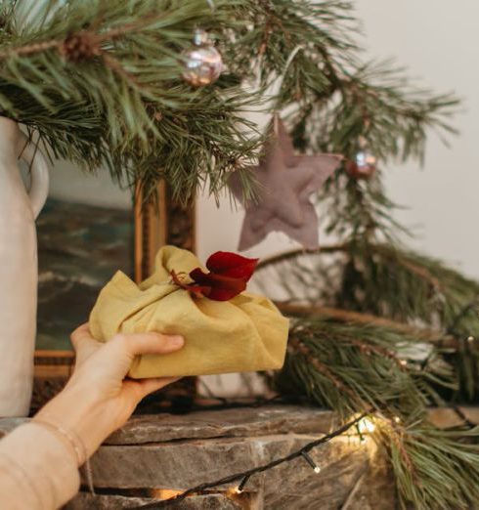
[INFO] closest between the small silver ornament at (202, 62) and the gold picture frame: The small silver ornament
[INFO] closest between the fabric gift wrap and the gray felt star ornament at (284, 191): The fabric gift wrap
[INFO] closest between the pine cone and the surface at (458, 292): The pine cone
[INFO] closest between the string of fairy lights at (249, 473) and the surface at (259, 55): The string of fairy lights at (249, 473)
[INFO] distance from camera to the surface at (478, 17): 6.3 feet
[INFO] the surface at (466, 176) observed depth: 6.4 feet
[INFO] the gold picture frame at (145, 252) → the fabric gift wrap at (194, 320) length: 1.2 feet
